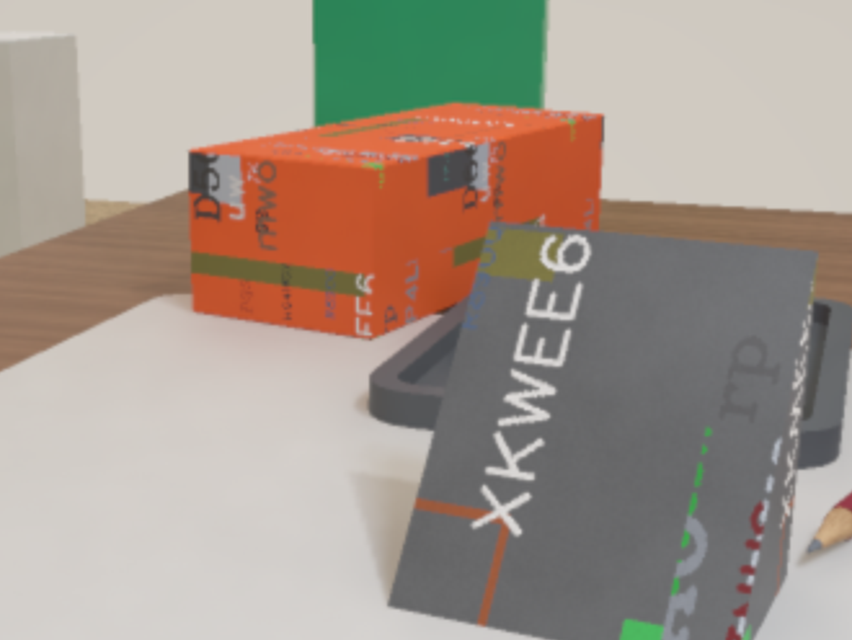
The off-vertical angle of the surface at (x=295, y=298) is 0 degrees.
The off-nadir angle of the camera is 76 degrees.
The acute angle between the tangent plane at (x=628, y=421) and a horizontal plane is 54 degrees.
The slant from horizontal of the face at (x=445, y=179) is 90 degrees.
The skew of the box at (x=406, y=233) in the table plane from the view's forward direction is 28 degrees.
